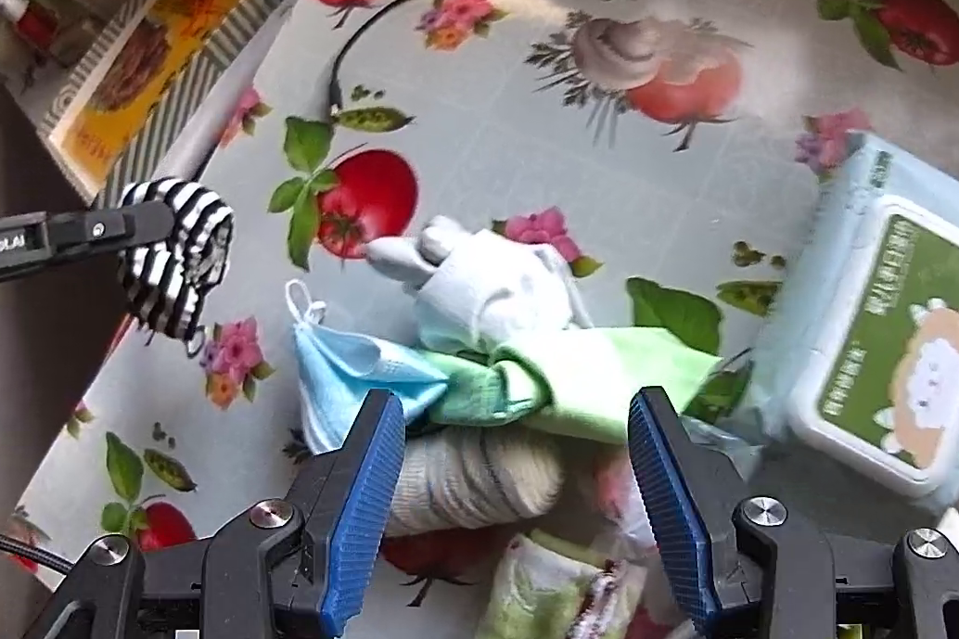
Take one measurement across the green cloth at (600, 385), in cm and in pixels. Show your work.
Real size ≈ 9.3 cm
Endpoints: (448, 388), (702, 384)
Apparent size = √((702 − 448)² + (388 − 384)²) = 254 px
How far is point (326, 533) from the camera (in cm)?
7.4
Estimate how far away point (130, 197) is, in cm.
22.3
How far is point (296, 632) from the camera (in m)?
0.062
